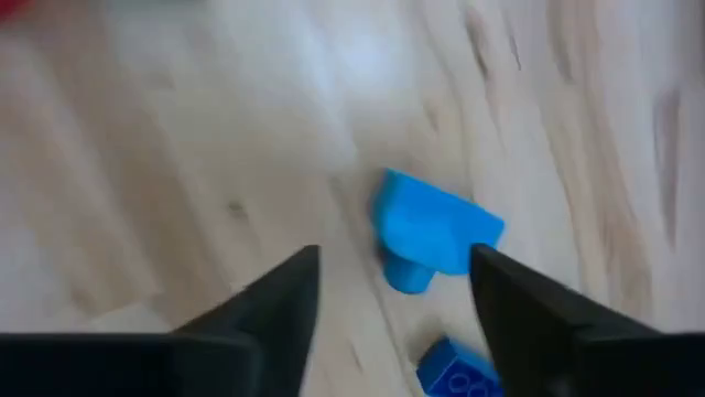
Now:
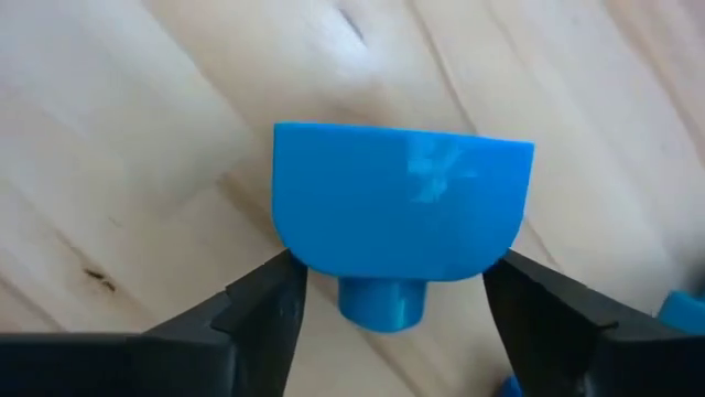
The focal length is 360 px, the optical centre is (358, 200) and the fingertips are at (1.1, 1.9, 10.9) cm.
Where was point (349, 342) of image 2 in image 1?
[363, 291]
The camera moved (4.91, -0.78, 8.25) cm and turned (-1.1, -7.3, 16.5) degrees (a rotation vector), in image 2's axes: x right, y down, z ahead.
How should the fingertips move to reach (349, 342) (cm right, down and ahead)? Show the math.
Same point in image 1: (363, 291)
Lens distortion: small
Corrected for the turn = (363, 291) rotated by (1.1, 7.3, -16.5) degrees = (434, 273)
Shift in x = 434 - 349 = 85 px
Pixels from centre = 434 - 358 = 76 px
Depth = (focal length * move right - pixels from centre * move ahead) / shift = (360 * 4.91 - 76 * 8.25) / 85 = (1767.6 - 627) / 85 = 1140.6 / 85 = 13.4 cm
Right of the camera = (x - centre x) * depth / focal length = (349 - 358) * 13.4 / 360 = -0.3 cm
Down from the camera = (y - centre y) * depth / focal length = (342 - 200) * 13.4 / 360 = 5.3 cm
From the fingertips = (right, down, depth) - fingertips = (-0.3, 5.3, 13.4) - (1.1, 1.9, 10.9) = (-1.4, 3.4, 2.5) cm
Between the fingers? no
